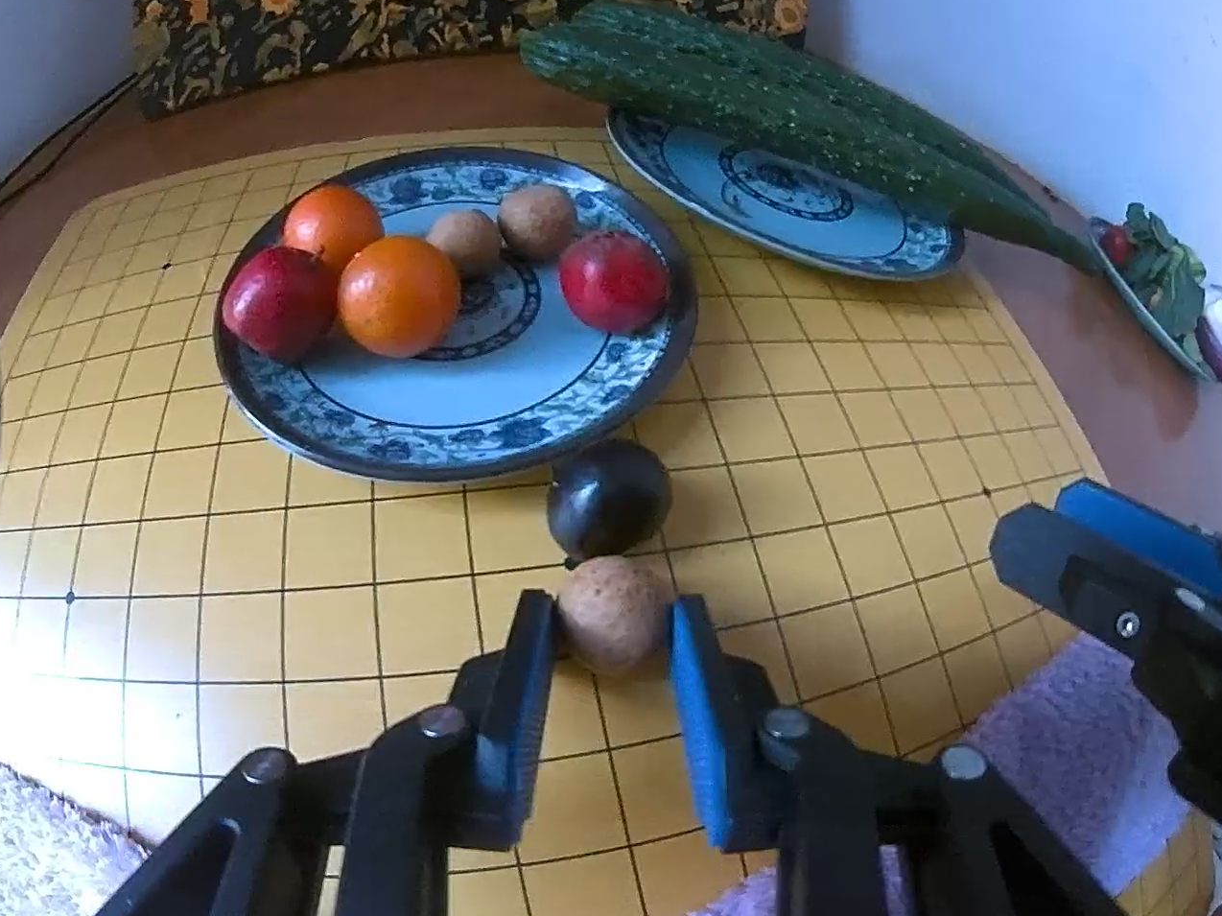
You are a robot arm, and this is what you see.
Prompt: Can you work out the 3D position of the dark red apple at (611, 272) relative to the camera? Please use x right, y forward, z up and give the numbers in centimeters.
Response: (0.2, 15.1, 4.9)

